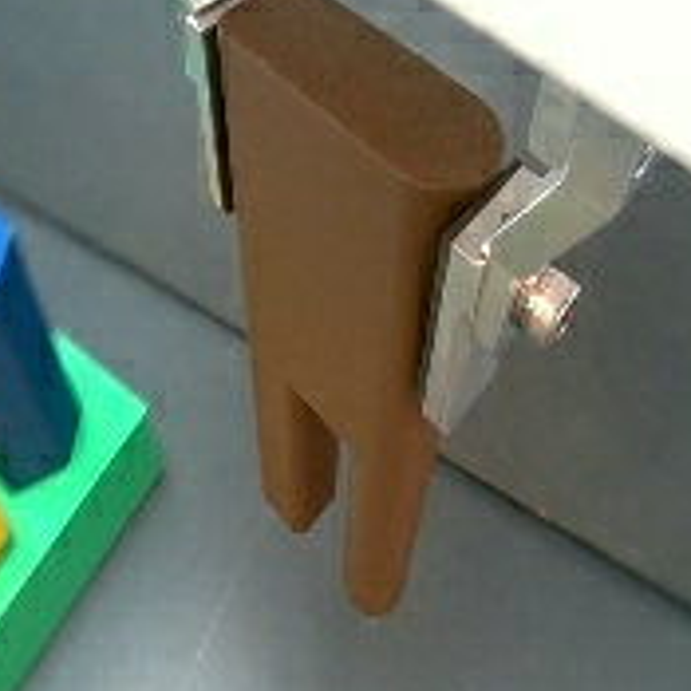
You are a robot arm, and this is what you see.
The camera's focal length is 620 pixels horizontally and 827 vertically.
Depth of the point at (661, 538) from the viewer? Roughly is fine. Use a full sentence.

The estimated depth of the point at (661, 538) from the camera is 14 inches.

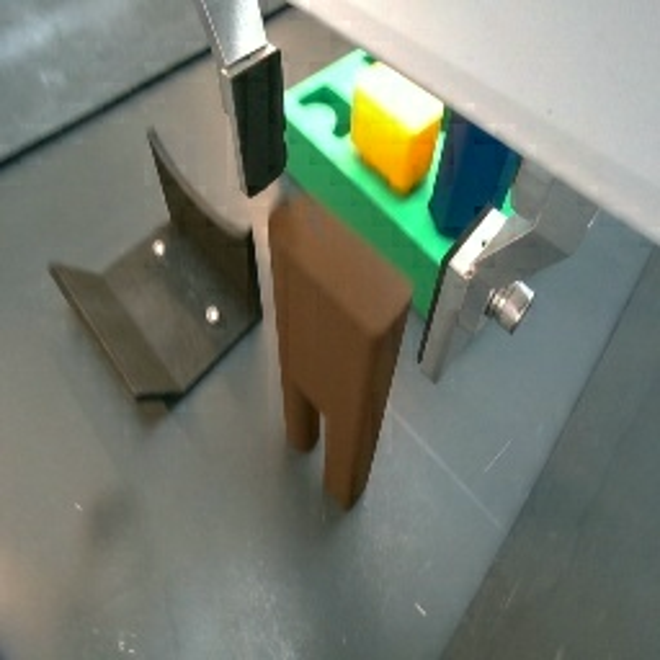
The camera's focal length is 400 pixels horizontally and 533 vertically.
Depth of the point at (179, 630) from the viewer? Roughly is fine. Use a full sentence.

The estimated depth of the point at (179, 630) from the camera is 9 inches.

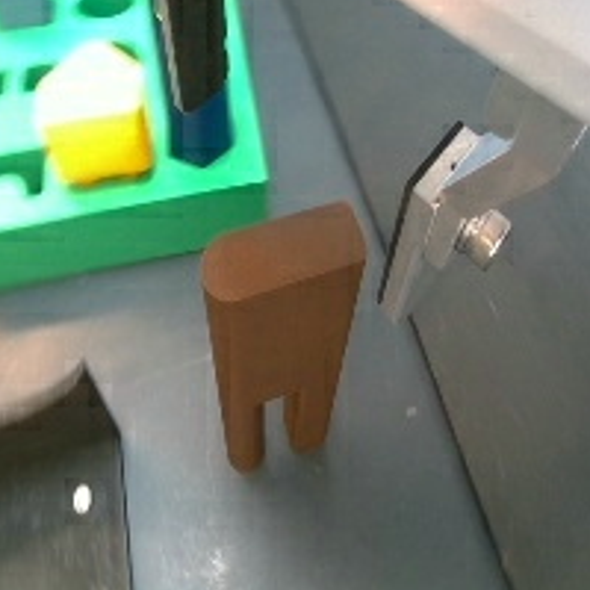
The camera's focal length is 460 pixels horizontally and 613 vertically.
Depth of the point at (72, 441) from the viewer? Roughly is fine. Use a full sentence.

The estimated depth of the point at (72, 441) from the camera is 11 inches.

